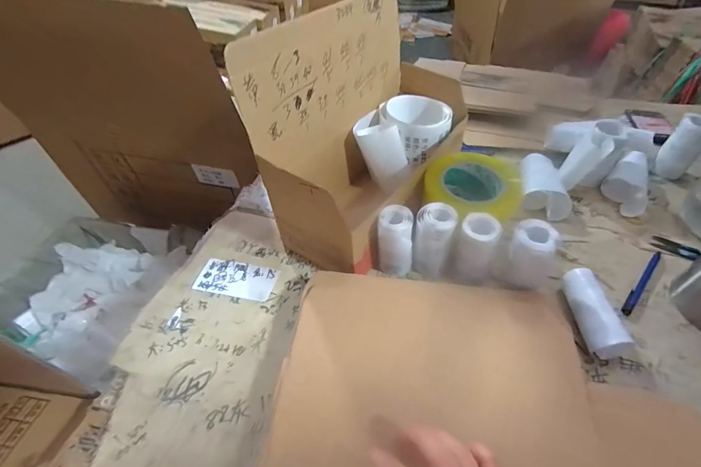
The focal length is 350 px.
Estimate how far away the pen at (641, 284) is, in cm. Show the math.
Opposite edges: (661, 253), (623, 315)
Physical span parallel to the image plane ~ 9.6 cm
Apparent span = sqrt((661 - 623)**2 + (315 - 253)**2) = 73 px
Depth = focal length * physical span / apparent span = 350 * 9.6 / 73 = 46.0 cm
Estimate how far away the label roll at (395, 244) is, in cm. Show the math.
Opposite edges: (396, 204), (392, 276)
Physical span parallel to the image plane ~ 8.8 cm
Apparent span = sqrt((396 - 392)**2 + (276 - 204)**2) = 72 px
Depth = focal length * physical span / apparent span = 350 * 8.8 / 72 = 42.8 cm
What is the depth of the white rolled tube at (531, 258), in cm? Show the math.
Opposite edges: (531, 218), (531, 289)
Physical span parallel to the image plane ~ 8.3 cm
Apparent span = 289 - 218 = 71 px
Depth = focal length * physical span / apparent span = 350 * 8.3 / 71 = 40.9 cm
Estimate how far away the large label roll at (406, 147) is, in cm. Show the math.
Opposite edges: (372, 178), (447, 105)
Physical span parallel to the image plane ~ 16.0 cm
Apparent span = sqrt((447 - 372)**2 + (178 - 105)**2) = 105 px
Depth = focal length * physical span / apparent span = 350 * 16.0 / 105 = 53.3 cm
